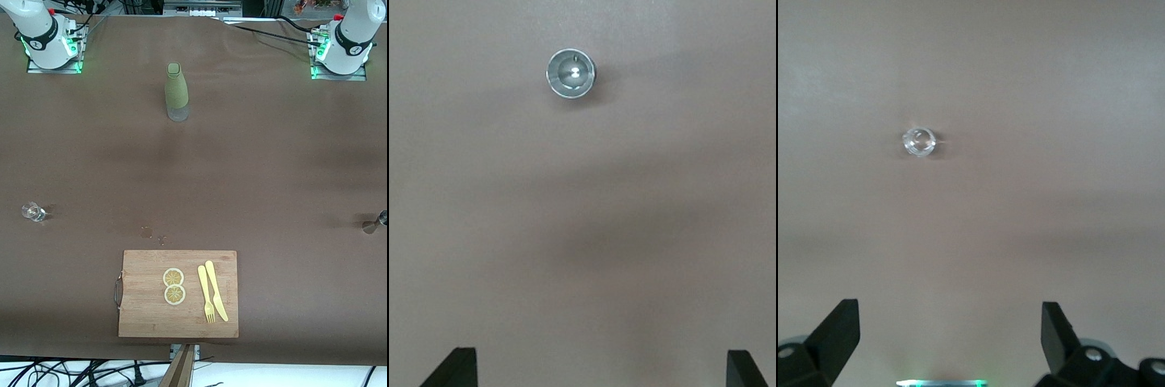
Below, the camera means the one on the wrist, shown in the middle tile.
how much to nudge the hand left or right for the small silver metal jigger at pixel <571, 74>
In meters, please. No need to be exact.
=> left: 0.06
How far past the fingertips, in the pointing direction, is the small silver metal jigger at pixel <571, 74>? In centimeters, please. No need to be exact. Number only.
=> 35
